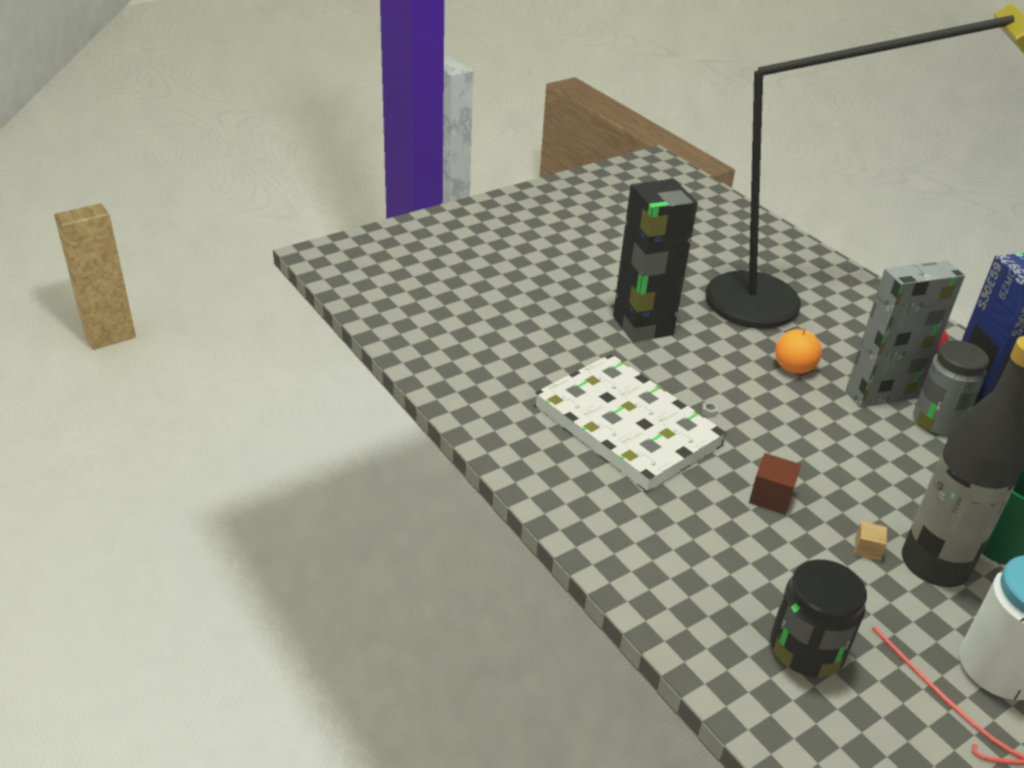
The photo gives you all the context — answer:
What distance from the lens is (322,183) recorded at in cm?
350.8

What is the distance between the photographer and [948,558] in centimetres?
110.0

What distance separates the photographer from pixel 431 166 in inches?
93.14

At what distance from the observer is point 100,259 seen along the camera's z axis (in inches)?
101.69

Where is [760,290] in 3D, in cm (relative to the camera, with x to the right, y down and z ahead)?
(37.6, -14.1, 155.1)

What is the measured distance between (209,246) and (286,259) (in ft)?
5.53

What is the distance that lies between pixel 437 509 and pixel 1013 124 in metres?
3.21

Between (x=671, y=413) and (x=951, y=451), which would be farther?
(x=671, y=413)

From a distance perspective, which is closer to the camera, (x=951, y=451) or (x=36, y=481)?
(x=951, y=451)

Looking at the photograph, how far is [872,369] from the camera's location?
1.33 meters

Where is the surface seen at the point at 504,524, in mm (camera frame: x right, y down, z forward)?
(-17, 314, 2292)

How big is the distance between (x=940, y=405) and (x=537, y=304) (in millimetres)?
571

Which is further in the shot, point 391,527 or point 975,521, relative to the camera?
point 391,527

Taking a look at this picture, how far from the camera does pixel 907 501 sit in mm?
1230

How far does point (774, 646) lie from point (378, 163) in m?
2.91

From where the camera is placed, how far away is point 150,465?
2.38 m

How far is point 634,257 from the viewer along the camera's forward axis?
140.2cm

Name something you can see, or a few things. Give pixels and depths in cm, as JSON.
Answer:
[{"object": "box", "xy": [653, 258], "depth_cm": 137.6}, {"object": "block", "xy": [774, 483], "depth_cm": 118.2}]
